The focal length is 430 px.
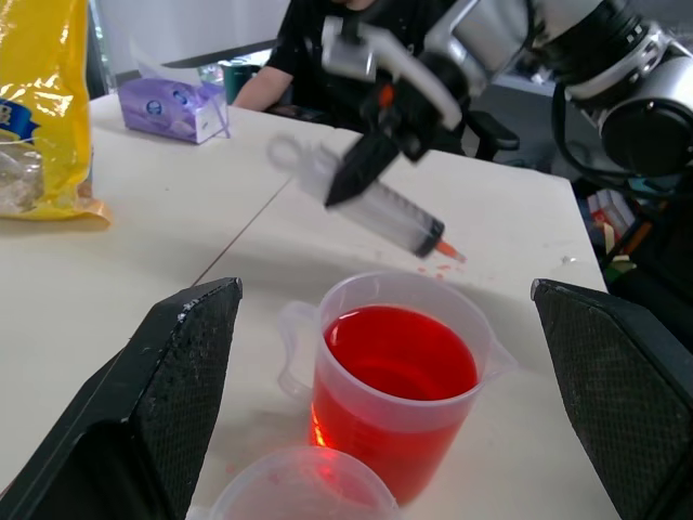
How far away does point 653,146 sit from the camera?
29.0 cm

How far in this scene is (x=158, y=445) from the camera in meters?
0.062

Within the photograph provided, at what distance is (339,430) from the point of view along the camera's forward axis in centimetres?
20.5

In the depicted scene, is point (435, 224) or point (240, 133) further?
point (240, 133)

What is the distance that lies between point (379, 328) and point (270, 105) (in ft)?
3.072

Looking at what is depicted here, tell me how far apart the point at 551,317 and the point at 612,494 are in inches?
1.40

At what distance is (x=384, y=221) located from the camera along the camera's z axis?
30.7cm

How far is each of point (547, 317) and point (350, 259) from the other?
1.059ft

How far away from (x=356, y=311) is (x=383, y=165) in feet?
0.334

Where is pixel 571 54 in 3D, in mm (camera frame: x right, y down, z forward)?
(155, -143, 288)

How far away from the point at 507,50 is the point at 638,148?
119 millimetres

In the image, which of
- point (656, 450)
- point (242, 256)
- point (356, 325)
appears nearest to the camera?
point (656, 450)

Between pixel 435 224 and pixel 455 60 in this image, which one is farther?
pixel 435 224

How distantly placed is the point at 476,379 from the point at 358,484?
0.078 m

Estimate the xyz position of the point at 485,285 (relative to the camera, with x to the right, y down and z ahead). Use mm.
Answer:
(135, 22, 412)

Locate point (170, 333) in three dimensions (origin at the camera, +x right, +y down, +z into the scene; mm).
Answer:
(-28, 11, 68)

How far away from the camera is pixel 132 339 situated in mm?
68

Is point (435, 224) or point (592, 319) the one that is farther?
point (435, 224)

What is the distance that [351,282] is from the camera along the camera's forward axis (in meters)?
0.237

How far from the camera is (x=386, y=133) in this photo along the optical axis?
0.906ft

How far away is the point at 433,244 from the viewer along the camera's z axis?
327 millimetres

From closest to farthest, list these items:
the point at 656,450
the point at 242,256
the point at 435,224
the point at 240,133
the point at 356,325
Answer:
the point at 656,450, the point at 356,325, the point at 435,224, the point at 242,256, the point at 240,133

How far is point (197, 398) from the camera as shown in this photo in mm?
74
